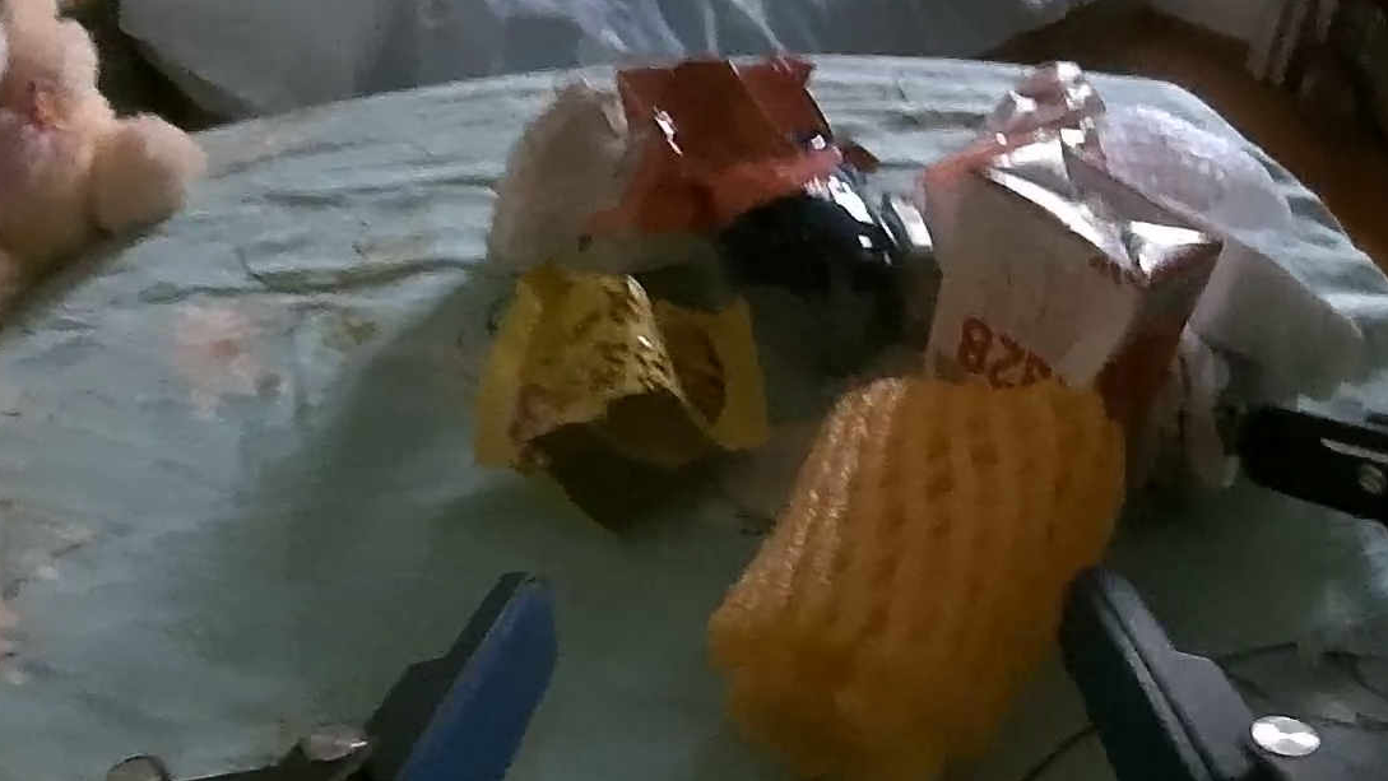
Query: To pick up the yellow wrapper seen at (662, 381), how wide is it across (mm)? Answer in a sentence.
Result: The breadth of the yellow wrapper seen at (662, 381) is about 44 mm.
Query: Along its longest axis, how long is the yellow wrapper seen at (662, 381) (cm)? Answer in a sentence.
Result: The longest side of the yellow wrapper seen at (662, 381) is approximately 7.3 cm.
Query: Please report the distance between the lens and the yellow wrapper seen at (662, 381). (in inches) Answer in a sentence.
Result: The z-distance from the camera to the yellow wrapper seen at (662, 381) is 7.2 in.
